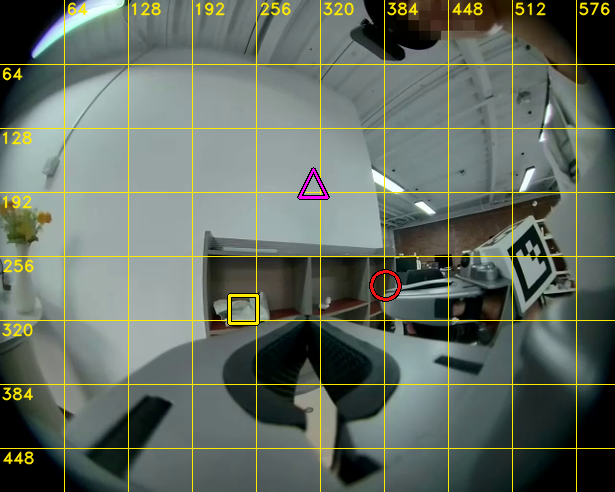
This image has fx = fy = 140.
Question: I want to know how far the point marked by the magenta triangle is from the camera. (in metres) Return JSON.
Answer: {"estimate_m": 0.698}

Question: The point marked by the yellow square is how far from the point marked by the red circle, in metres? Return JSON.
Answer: {"estimate_m": 0.763}

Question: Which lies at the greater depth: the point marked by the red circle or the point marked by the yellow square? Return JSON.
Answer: {"estimate": "point marked by the red circle"}

